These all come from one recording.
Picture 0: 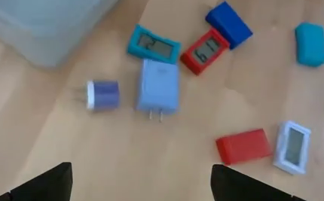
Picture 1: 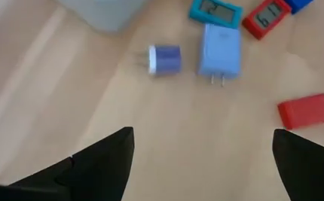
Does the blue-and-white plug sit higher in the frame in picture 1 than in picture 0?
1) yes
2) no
1
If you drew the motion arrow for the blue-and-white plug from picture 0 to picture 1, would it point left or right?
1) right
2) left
1
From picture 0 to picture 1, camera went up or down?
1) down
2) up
1
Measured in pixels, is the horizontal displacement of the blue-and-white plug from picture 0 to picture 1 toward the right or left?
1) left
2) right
2
